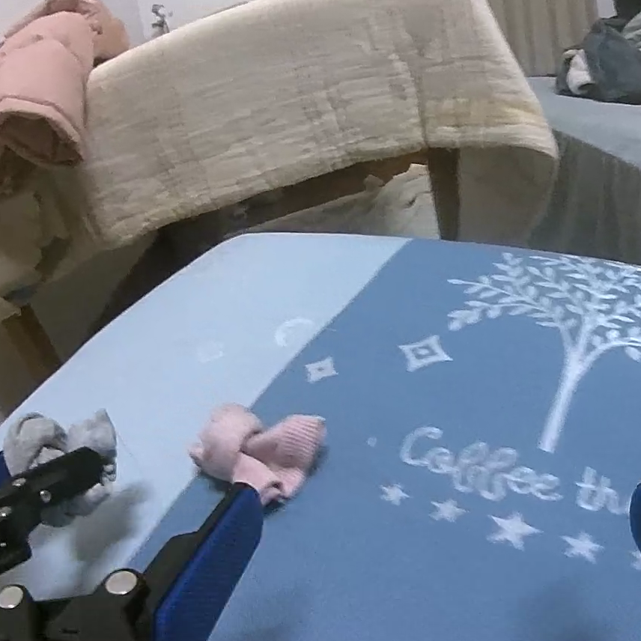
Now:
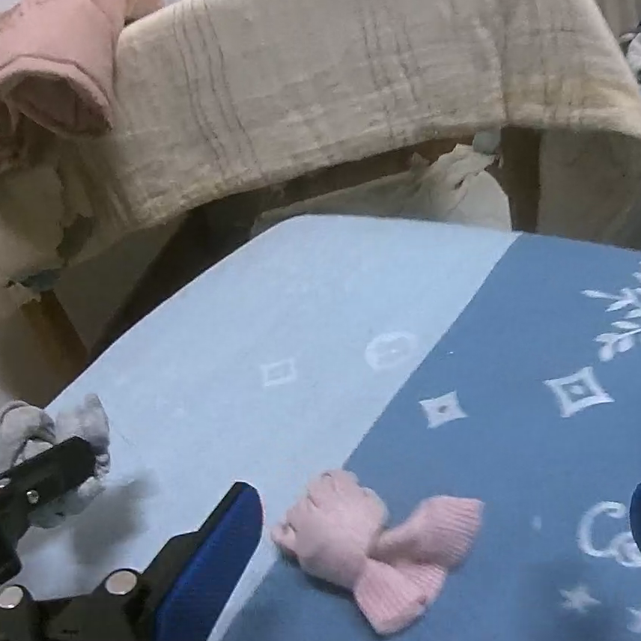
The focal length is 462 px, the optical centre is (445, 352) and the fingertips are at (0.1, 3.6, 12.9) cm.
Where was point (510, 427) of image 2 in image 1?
[366, 379]
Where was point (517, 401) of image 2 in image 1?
[376, 362]
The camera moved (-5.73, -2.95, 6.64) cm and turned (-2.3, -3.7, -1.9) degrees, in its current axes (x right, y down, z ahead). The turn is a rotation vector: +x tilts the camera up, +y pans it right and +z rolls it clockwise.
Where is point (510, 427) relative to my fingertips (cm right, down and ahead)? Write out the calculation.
Same point in image 1: (366, 379)
Lens distortion: small
With the camera's turn undone = (366, 379) rotated by (2.3, 3.7, 1.9) degrees = (396, 358)
Disparity in x = 396 - 510 = -114 px
Pixels from centre = 396 - 445 = -49 px
Depth = (focal length * move right - pixels from centre * move ahead) / disparity = (462 * (-5.73) - (-49) * 6.64) / (-114) = (-2647.26 - (-325.36)) / (-114) = -2321.9 / (-114) = 20.4 cm
Right of the camera = (x - centre x) * depth / focal length = (510 - 445) * 20.4 / 462 = 2.9 cm
Down from the camera = (y - centre y) * depth / focal length = (427 - 352) * 20.4 / 462 = 3.3 cm
From the fingertips = (right, down, depth) - fingertips = (2.9, 3.3, 20.4) - (0.1, 3.6, 12.9) = (2.8, -0.3, 7.5) cm
Would closing now pinch that exact spot? no
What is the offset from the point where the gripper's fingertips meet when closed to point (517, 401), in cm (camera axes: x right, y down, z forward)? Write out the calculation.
Same point in image 1: (376, 362)
Lens distortion: small
With the camera's turn undone = (376, 362) rotated by (2.3, 3.7, 1.9) degrees = (406, 342)
Disparity in x = 406 - 517 = -111 px
Pixels from centre = 406 - 445 = -39 px
Depth = (focal length * move right - pixels from centre * move ahead) / disparity = (462 * (-5.73) - (-39) * 6.64) / (-111) = (-2647.26 - (-258.96)) / (-111) = -2388.3 / (-111) = 21.5 cm
Right of the camera = (x - centre x) * depth / focal length = (517 - 445) * 21.5 / 462 = 3.4 cm
Down from the camera = (y - centre y) * depth / focal length = (401 - 352) * 21.5 / 462 = 2.3 cm
From the fingertips = (right, down, depth) - fingertips = (3.4, 2.3, 21.5) - (0.1, 3.6, 12.9) = (3.3, -1.3, 8.6) cm
Would closing now pinch that exact spot? no
